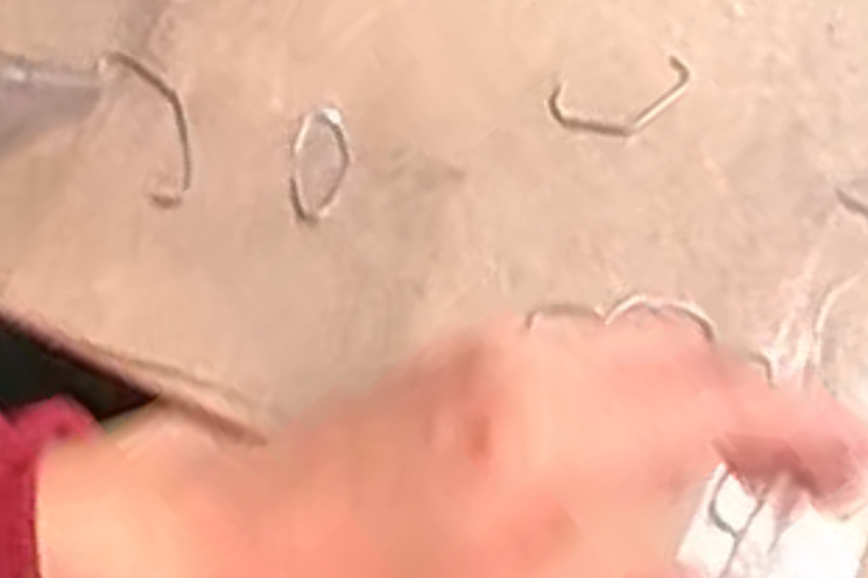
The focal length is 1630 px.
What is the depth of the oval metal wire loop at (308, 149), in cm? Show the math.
Endpoints: (322, 106), (318, 224)
True size ≈ 3.4 cm
Size in the image = √((322 − 318)² + (224 − 106)²) = 118 px
Distance from the camera = focal length × true size ÷ size in the image = 1630 × 3.4 ÷ 118 = 47.0 cm
